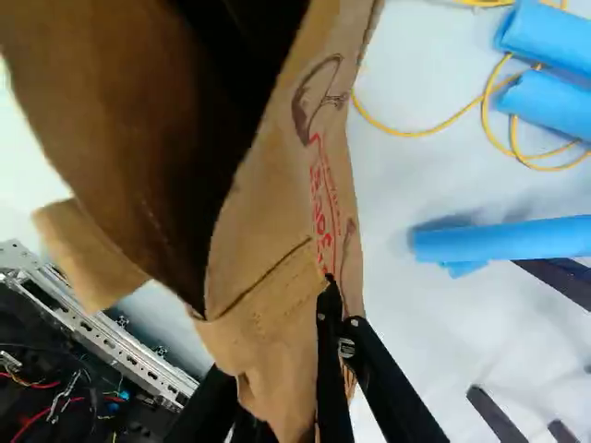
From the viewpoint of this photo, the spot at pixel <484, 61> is 0.30 m away.
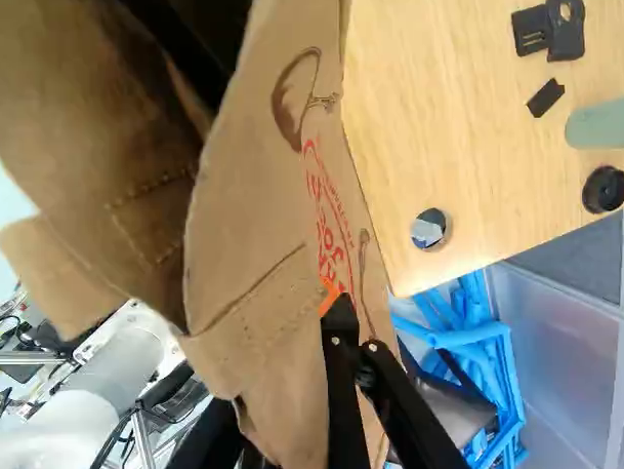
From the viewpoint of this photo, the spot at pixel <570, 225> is 0.44 m away.
